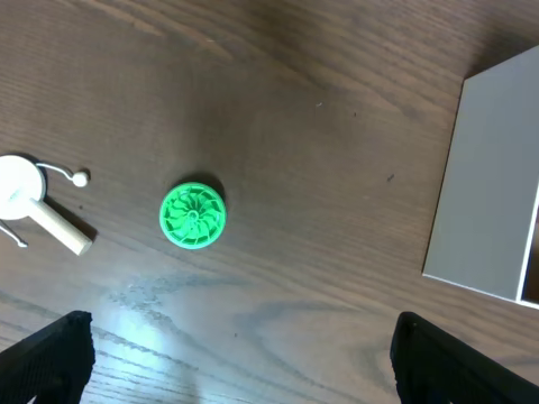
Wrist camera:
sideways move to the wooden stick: left: 173 millimetres
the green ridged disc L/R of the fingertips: left
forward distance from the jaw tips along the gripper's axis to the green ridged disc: 180 millimetres
